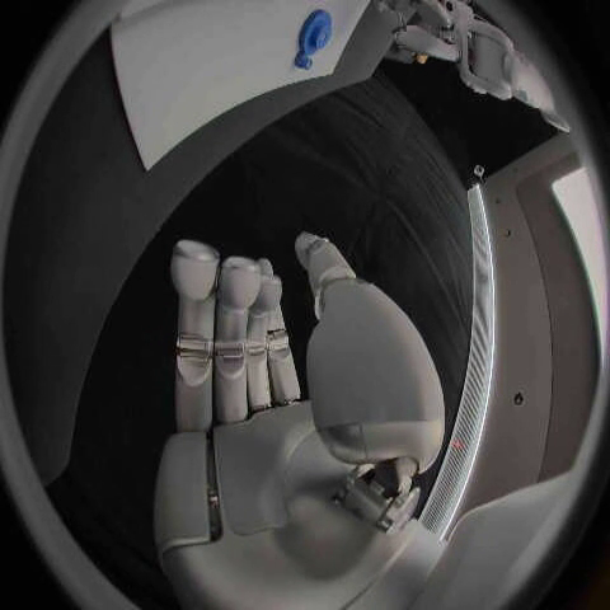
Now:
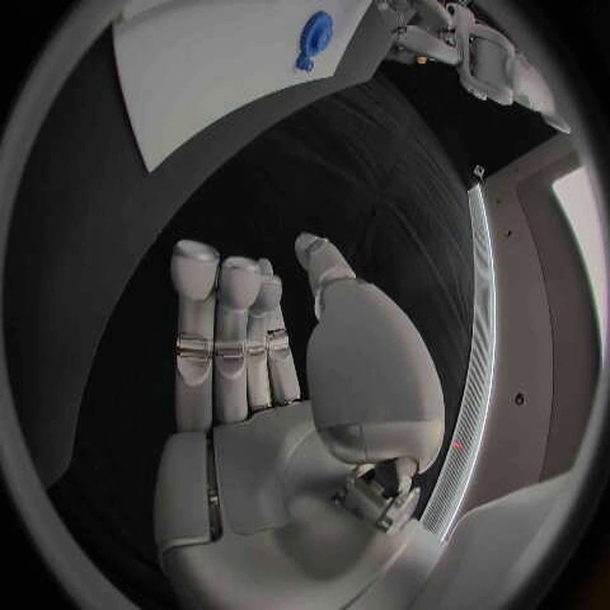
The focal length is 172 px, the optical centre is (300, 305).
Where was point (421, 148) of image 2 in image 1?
[421, 147]
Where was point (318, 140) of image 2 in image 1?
[318, 139]
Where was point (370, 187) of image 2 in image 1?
[370, 186]
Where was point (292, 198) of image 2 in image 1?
[292, 198]
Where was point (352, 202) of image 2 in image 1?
[352, 202]
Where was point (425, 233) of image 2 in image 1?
[424, 233]
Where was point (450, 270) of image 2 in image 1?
[450, 269]
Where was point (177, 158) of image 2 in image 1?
[174, 156]
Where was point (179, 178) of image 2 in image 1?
[177, 177]
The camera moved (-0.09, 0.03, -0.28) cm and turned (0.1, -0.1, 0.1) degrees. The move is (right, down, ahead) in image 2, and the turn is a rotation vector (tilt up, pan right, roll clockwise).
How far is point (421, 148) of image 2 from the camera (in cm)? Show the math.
In image 1: (421, 147)
Lens distortion: too large to triangulate
Depth by eye ≈ 135.0 cm
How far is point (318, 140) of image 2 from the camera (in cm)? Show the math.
In image 1: (318, 139)
Lens distortion: small
Corrected for the turn = (318, 139) rotated by (-0.1, 0.1, -0.1) degrees = (318, 140)
Parallax in x = 318 − 318 = 0 px, too small to triangulate
Depth by eye ≈ 78.0 cm
